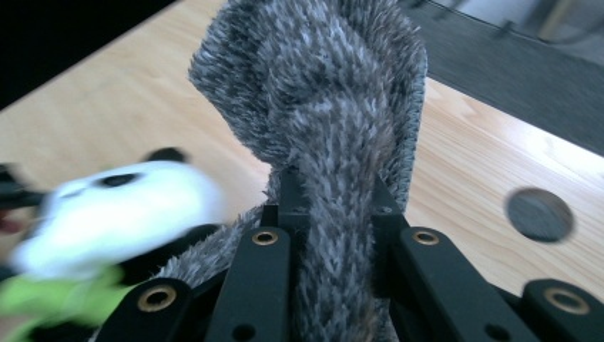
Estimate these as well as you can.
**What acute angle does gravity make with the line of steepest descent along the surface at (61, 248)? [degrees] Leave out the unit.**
85

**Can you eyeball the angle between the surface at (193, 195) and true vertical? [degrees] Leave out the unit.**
39

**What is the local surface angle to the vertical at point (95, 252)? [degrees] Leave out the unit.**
62

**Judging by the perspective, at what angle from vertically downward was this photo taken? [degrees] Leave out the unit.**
32

